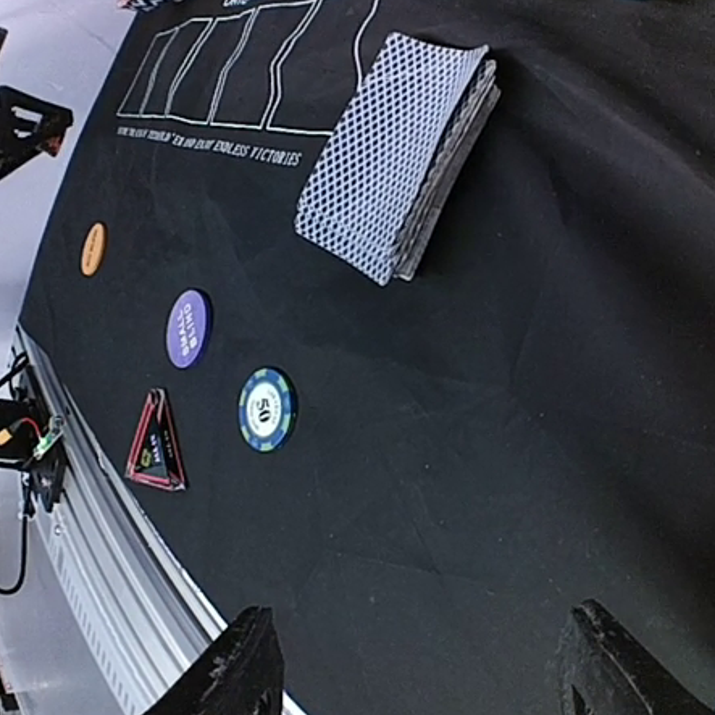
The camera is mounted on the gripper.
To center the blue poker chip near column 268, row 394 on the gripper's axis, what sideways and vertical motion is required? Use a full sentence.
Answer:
The gripper should go 7.0 centimeters to the left and 4.1 centimeters down.
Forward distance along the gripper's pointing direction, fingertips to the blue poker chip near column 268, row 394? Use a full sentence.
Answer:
Projected onto the approach axis, the distance from the fingertips to the blue poker chip near column 268, row 394 comes to 16.2 centimeters.
